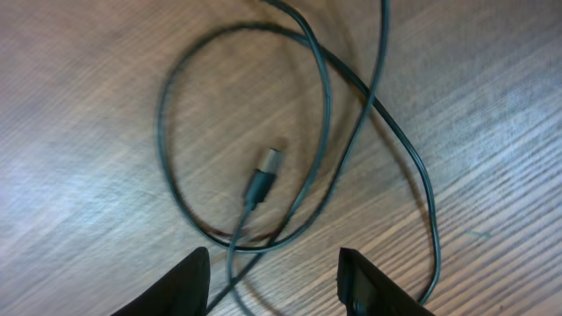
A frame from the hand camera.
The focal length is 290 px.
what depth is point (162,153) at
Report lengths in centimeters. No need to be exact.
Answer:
15 cm.
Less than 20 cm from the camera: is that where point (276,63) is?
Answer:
Yep.
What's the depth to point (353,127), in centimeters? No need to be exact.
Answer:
Estimated at 15 cm.
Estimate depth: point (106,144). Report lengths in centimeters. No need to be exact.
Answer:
Looks like 15 cm.
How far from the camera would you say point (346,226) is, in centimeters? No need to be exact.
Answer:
Estimated at 16 cm.
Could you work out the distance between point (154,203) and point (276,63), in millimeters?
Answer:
The distance is about 100 mm.
